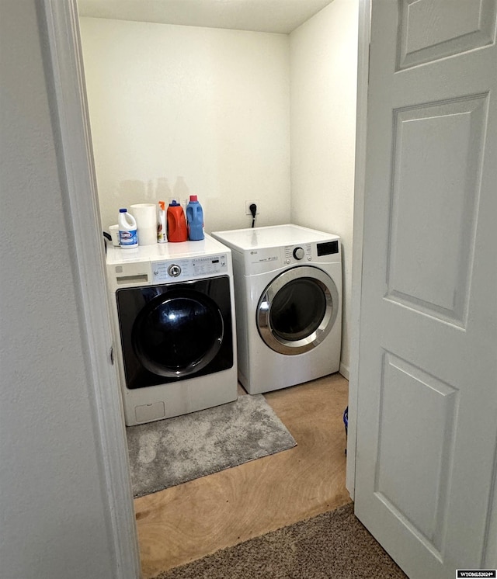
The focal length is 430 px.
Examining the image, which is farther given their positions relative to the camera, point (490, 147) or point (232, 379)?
point (232, 379)

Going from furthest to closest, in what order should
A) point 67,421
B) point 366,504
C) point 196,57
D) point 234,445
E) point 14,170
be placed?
point 196,57, point 234,445, point 366,504, point 67,421, point 14,170

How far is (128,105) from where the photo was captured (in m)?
2.65

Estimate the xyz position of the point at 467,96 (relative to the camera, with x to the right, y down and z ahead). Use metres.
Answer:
(0.52, -0.46, 1.03)

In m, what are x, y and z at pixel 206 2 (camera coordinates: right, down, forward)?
(-0.23, -1.56, 2.34)

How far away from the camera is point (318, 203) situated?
283 cm

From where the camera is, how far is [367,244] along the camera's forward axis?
4.78 feet

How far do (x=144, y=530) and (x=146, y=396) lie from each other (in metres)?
0.77

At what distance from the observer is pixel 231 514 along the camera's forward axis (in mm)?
1778

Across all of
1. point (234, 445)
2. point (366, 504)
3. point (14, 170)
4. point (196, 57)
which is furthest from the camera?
point (196, 57)

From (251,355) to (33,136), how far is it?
6.13ft

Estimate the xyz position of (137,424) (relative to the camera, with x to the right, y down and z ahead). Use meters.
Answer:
(-0.62, 0.76, 2.41)

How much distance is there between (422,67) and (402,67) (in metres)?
0.09

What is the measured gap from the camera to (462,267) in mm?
1104

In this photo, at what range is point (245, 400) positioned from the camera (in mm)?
2602

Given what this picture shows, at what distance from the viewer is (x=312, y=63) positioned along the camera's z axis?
2.67 m

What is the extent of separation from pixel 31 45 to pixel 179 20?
6.76 feet

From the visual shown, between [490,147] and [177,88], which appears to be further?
[177,88]

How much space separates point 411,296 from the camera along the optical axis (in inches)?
50.9

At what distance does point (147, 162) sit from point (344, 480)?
7.10 feet

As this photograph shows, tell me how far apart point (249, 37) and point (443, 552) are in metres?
2.94

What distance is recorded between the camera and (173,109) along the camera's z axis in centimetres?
276

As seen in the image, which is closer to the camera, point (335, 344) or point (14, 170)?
point (14, 170)
